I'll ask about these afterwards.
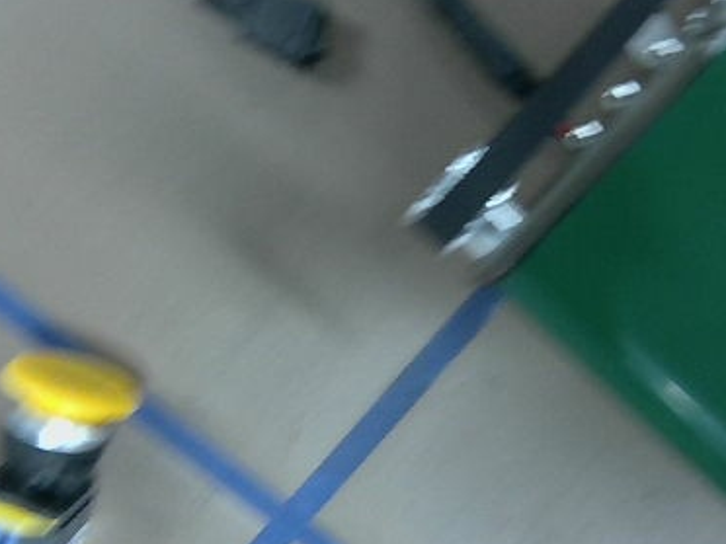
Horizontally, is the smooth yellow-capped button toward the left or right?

Left

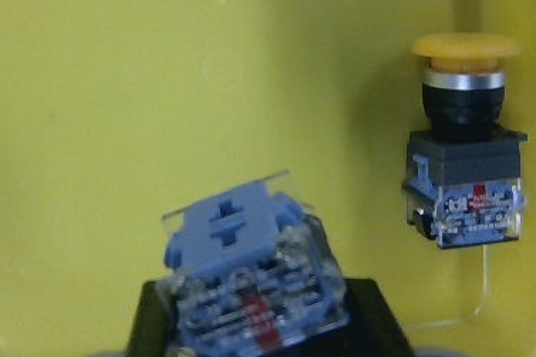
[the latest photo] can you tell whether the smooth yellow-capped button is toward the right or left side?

Right

